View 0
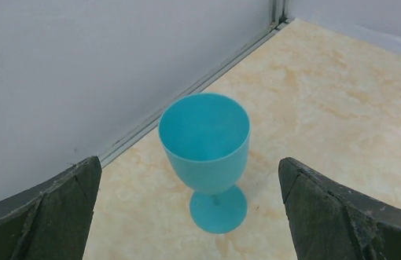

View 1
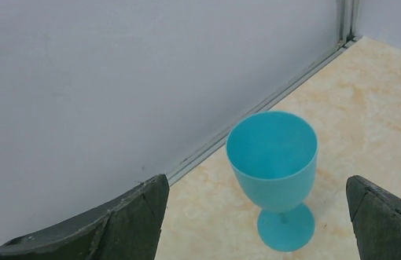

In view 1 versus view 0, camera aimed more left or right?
left
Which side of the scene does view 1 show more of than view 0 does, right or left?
left
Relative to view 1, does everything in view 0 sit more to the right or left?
left
